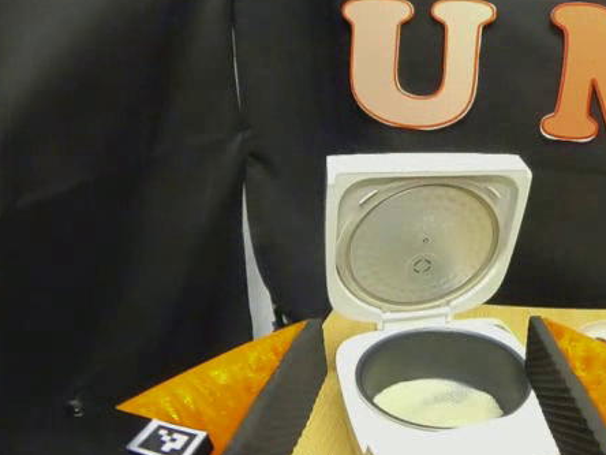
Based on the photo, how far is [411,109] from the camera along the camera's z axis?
2.657 feet

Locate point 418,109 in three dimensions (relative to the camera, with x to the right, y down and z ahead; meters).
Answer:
(0.222, -0.260, 0.803)

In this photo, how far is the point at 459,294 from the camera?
531 mm

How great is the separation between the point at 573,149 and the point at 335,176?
0.557 meters

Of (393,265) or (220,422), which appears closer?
(220,422)

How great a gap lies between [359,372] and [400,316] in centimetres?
10.5

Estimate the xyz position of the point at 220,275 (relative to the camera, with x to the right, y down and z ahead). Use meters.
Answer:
(-0.214, 0.142, 1.105)

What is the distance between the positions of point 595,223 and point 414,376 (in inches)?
19.78

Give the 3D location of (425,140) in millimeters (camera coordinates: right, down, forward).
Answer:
(240, -195, 823)

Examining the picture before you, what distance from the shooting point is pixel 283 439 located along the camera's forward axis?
0.387 ft

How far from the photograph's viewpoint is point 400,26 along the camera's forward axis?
0.753 metres

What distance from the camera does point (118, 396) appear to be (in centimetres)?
81.1

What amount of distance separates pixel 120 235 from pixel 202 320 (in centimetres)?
36.8

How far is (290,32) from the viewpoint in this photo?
2.889 feet

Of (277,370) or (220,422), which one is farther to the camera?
(277,370)

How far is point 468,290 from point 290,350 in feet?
1.441

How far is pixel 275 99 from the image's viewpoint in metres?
0.965

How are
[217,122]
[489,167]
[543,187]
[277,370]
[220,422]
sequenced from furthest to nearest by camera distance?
[217,122] > [543,187] > [489,167] > [277,370] > [220,422]

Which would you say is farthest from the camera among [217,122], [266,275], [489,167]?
[266,275]

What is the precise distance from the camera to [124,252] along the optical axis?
0.810 m

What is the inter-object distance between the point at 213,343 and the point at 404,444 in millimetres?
849

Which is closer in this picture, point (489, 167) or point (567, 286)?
point (489, 167)

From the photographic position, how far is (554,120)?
2.249 feet
